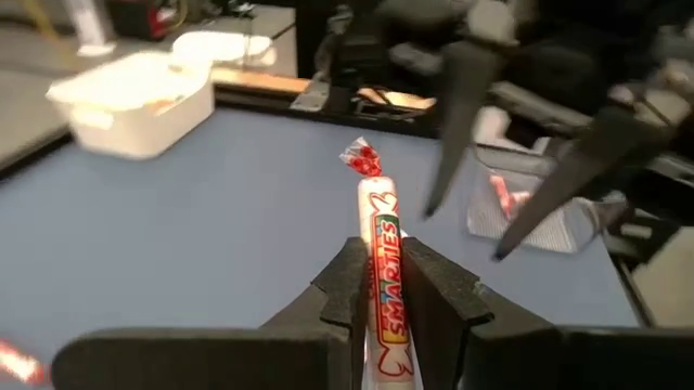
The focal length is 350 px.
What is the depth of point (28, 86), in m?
2.64
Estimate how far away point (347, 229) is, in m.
0.40
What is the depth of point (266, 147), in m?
0.53
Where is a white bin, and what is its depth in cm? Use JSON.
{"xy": [121, 113], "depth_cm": 43.5}
